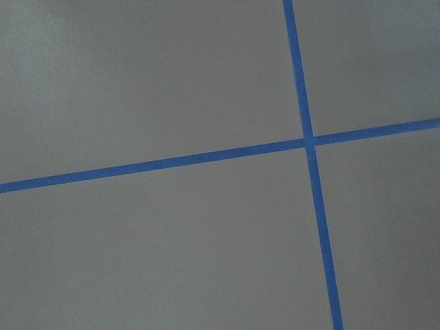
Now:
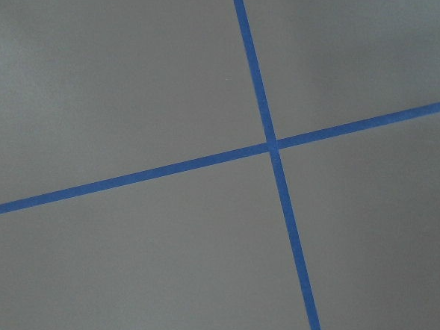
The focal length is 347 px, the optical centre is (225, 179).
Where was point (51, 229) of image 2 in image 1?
[85, 206]
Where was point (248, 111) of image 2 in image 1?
[288, 106]
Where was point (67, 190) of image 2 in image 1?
[104, 170]
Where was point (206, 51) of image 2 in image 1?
[251, 44]
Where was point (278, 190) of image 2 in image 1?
[311, 186]
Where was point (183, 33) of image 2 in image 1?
[230, 26]
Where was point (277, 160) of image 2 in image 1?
[312, 157]
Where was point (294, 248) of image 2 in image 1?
[323, 244]
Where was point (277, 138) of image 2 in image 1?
[314, 135]
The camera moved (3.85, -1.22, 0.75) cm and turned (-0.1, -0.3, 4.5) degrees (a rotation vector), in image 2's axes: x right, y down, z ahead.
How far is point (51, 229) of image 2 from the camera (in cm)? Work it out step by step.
Match in image 1: (85, 206)
Lens distortion: small
With the camera's turn undone = (85, 206) rotated by (0.1, 0.3, -4.5) degrees = (90, 216)
Parallax in x = 90 - 51 = 39 px
Pixels from centre = 90 - 225 = -135 px
Depth = (focal length * move right - pixels from centre * move ahead) / parallax = (347 * 3.85 - (-135) * 0.75) / 39 = (1335.95 - (-101.25)) / 39 = 1437.2 / 39 = 36.9 cm
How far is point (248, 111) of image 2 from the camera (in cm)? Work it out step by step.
Match in image 1: (288, 106)
Lens distortion: small
With the camera's turn undone = (288, 106) rotated by (0.1, 0.3, -4.5) degrees = (284, 101)
Parallax in x = 284 - 248 = 36 px
Pixels from centre = 284 - 225 = 59 px
Depth = (focal length * move right - pixels from centre * move ahead) / parallax = (347 * 3.85 - 59 * 0.75) / 36 = (1335.95 - 44.25) / 36 = 1291.7 / 36 = 35.9 cm
